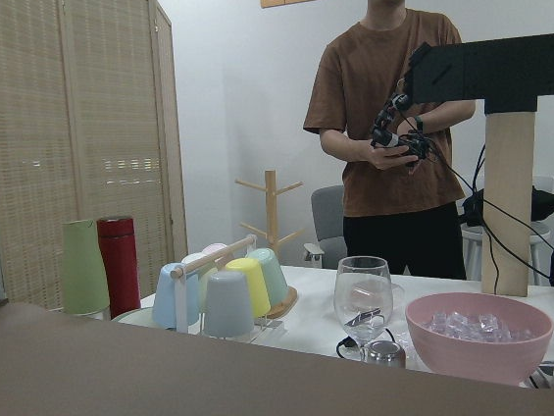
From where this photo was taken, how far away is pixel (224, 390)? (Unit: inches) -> 18.3
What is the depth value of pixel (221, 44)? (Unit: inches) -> 102.3
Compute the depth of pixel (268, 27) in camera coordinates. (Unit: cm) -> 249.4
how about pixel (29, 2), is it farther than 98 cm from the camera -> yes
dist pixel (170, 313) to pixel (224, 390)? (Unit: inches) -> 10.1
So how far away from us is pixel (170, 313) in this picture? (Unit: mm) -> 695
